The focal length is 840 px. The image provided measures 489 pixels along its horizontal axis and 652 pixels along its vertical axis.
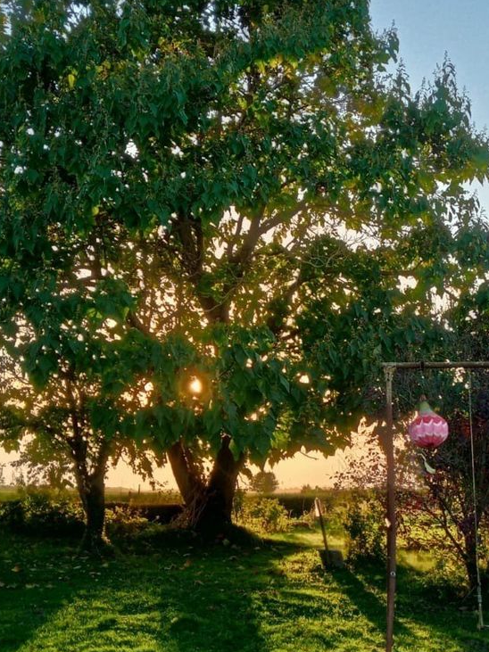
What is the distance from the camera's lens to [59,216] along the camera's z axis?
43.9 ft

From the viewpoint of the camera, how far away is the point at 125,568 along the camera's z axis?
1504cm

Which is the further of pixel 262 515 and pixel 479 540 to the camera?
pixel 262 515

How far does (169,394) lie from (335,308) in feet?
12.2

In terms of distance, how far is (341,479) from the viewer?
13388 millimetres

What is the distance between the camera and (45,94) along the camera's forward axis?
13.5 metres

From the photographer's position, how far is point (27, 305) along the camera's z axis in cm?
1352

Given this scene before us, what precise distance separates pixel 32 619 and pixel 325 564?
6.14 m

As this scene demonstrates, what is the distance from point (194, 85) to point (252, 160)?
4.88ft

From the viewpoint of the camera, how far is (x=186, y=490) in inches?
757

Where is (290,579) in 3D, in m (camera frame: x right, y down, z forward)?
(0.78, 4.33, 14.07)

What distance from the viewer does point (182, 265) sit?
1626 cm

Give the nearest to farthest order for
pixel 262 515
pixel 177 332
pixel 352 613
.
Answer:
pixel 352 613 → pixel 177 332 → pixel 262 515

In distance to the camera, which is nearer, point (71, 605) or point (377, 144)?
point (71, 605)

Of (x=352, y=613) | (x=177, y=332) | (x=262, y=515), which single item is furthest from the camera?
(x=262, y=515)

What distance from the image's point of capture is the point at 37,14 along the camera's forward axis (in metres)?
14.5

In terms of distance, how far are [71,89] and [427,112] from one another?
6.17 meters

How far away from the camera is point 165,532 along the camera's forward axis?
1870cm

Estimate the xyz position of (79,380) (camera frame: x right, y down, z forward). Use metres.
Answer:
(-3.26, 1.10, 16.84)

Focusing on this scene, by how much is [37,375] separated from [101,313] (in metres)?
1.40

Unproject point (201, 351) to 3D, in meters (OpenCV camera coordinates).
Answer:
(-0.73, 0.45, 14.37)

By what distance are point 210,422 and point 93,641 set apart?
14.5 feet

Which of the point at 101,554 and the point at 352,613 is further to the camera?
the point at 101,554
